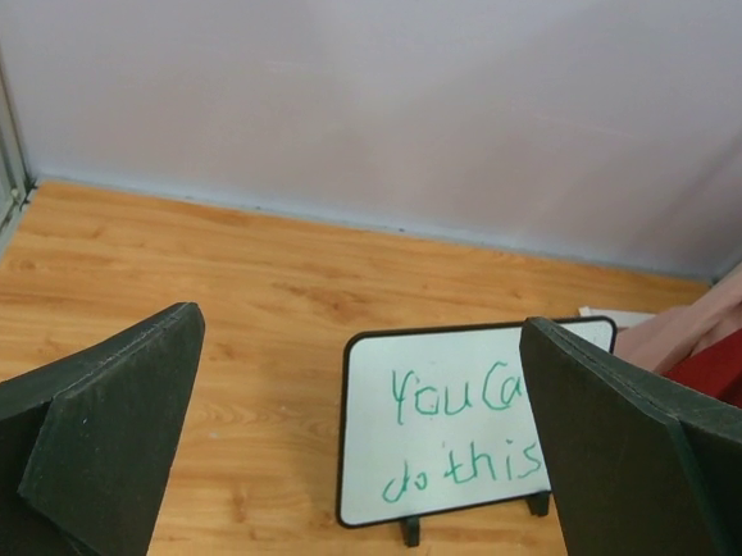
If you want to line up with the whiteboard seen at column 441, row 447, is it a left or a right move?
right
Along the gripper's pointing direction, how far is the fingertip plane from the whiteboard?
126 mm
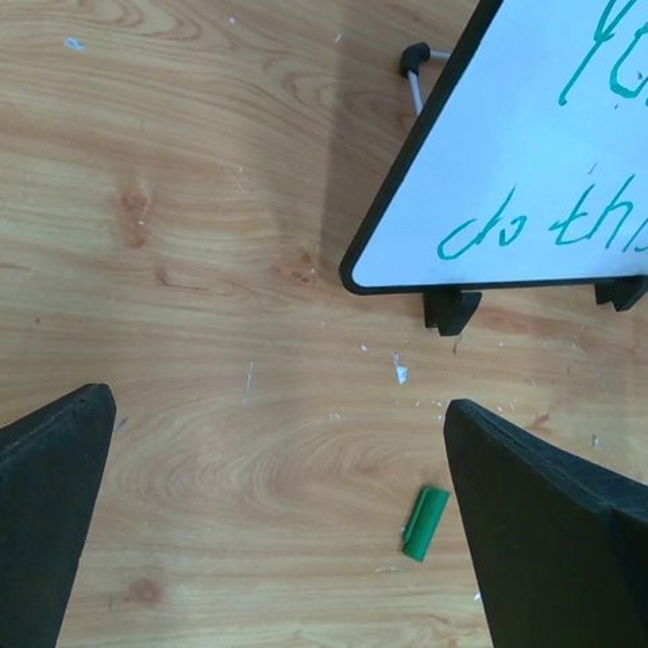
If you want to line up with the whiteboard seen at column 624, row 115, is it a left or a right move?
right
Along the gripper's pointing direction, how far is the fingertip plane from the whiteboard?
151 mm
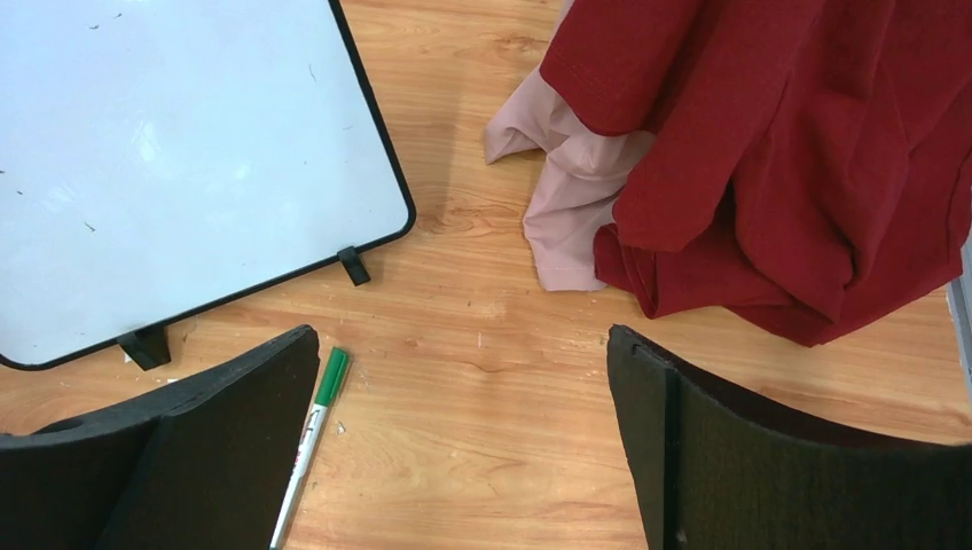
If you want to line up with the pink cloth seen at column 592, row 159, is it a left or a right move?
right
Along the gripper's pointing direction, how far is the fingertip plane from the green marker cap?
93 mm
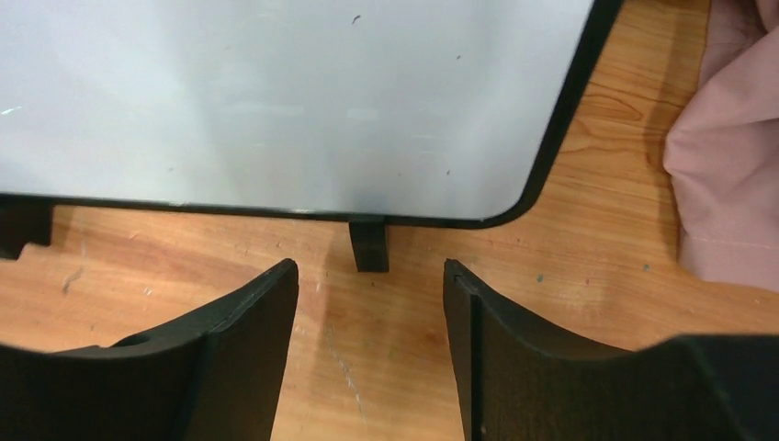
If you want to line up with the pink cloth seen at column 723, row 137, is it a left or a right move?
right
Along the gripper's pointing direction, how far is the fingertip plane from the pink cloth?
44 mm
